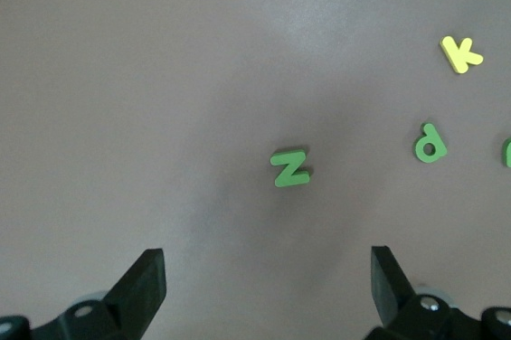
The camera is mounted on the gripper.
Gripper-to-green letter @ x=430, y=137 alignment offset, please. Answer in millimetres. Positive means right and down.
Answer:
(+132, -33)
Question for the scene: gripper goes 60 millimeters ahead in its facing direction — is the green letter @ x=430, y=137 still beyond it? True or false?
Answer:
True.
